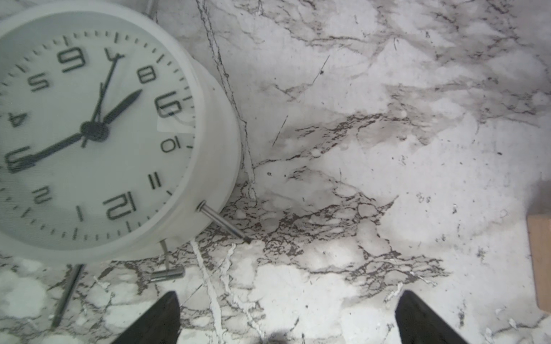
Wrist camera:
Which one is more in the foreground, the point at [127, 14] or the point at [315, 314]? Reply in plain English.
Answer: The point at [127, 14] is the nearer one.
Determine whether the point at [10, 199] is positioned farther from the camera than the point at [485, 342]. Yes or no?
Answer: no
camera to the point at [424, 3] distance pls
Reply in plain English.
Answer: I'd estimate 16.6 centimeters.
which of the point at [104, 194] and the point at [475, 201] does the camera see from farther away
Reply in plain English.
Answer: The more distant is the point at [475, 201].
